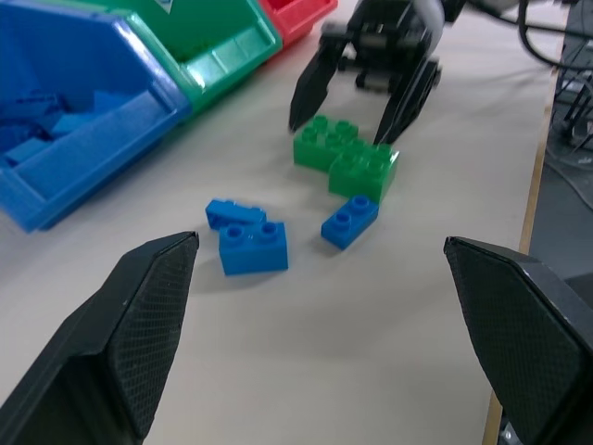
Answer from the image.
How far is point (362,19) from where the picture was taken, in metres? 0.236 m.
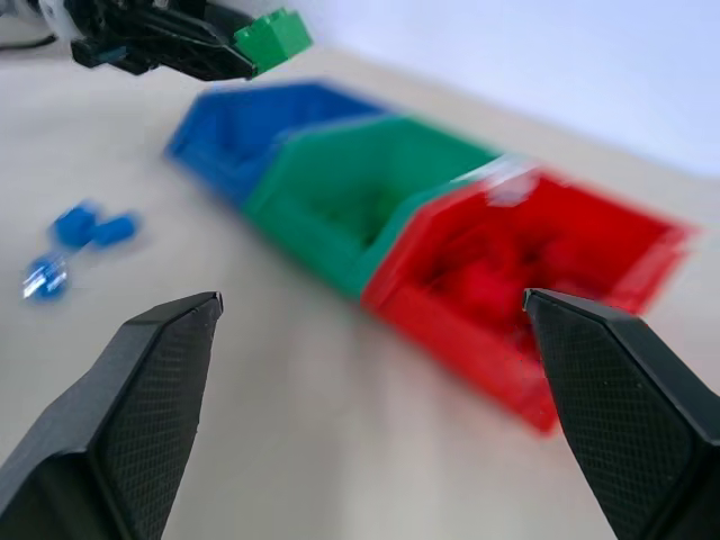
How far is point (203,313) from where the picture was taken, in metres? 0.089 m.
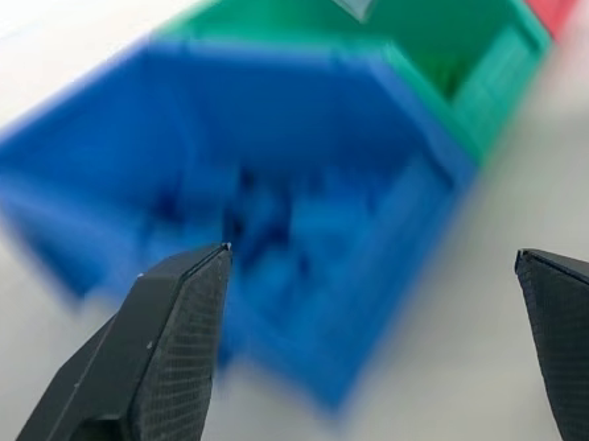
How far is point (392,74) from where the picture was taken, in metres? 0.203 m.
